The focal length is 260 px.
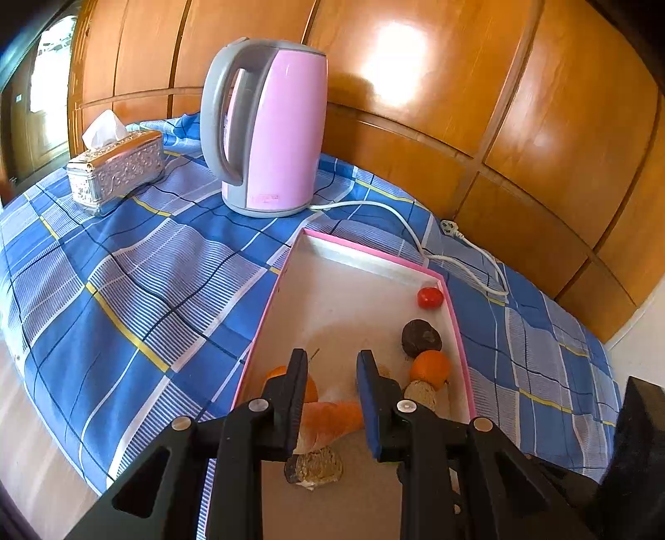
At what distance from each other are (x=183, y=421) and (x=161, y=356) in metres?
0.13

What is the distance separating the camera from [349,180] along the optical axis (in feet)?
1.50

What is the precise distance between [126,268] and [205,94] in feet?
0.66

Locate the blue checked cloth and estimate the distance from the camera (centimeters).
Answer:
[125, 291], 19.5 centimeters

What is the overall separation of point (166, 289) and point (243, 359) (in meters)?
0.11

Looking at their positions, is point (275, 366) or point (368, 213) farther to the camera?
point (368, 213)

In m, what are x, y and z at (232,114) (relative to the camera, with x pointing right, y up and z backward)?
(-0.114, 0.205, -0.232)

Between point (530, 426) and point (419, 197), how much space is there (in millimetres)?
437

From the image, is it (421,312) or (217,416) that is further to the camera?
(421,312)

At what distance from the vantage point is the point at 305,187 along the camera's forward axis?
0.34 m

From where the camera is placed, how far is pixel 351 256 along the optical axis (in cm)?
29.4

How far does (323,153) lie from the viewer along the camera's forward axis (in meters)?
0.45

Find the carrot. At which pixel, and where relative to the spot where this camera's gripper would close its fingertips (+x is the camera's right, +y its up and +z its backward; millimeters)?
(333, 420), offset (2, -41, -3)

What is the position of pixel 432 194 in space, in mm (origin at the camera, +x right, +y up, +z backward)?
(201, 187, -448)

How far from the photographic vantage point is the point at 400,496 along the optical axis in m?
0.14

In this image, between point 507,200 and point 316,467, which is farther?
point 507,200

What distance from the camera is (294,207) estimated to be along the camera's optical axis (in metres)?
0.34

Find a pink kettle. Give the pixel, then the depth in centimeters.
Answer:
[270, 125], 24.4 centimeters

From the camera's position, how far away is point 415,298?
0.966ft

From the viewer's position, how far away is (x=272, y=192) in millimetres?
309

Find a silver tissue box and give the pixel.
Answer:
(116, 170)
